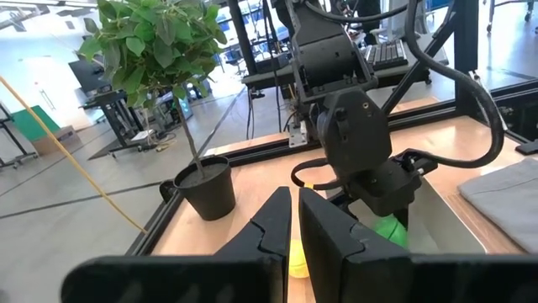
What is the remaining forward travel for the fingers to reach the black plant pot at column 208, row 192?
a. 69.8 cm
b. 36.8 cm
b

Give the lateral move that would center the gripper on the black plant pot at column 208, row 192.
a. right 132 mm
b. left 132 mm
b

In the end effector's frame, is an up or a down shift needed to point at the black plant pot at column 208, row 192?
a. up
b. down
b

